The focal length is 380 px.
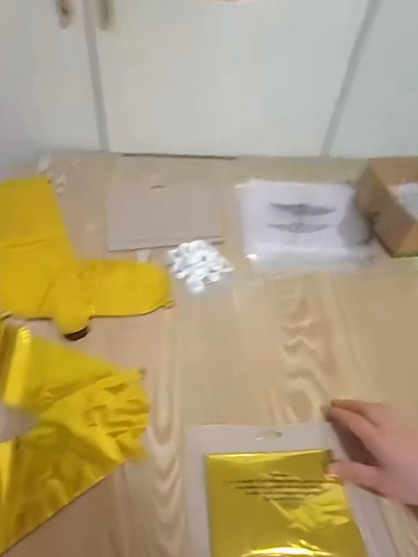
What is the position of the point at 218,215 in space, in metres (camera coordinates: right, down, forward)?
(0.012, -0.103, 0.727)

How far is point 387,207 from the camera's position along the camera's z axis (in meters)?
0.709

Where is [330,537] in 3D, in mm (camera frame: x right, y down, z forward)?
(115, 245, 339)

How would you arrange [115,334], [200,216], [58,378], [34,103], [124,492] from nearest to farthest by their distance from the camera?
[124,492]
[58,378]
[115,334]
[200,216]
[34,103]

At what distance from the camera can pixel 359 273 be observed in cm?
60.8

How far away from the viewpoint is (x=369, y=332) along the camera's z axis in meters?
0.542

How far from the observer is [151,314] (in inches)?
21.43

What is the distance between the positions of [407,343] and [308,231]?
0.243 meters

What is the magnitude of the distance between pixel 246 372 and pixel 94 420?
7.84 inches

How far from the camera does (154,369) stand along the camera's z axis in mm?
472

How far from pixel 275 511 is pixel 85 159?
0.759m

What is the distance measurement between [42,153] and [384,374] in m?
0.793

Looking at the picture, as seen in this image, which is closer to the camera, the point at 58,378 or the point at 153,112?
the point at 58,378

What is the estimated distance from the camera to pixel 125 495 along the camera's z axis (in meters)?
0.352

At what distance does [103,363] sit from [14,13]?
66.0cm

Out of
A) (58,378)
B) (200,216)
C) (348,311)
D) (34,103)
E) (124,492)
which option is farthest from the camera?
(34,103)

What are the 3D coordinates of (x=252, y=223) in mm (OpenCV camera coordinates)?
(71, -87, 714)

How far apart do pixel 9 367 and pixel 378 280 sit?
1.718ft

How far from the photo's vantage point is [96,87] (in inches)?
31.60

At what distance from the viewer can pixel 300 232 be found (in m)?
0.683

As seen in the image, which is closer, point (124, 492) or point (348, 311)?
point (124, 492)

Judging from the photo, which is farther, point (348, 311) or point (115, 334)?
point (348, 311)

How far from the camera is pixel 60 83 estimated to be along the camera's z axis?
797 mm
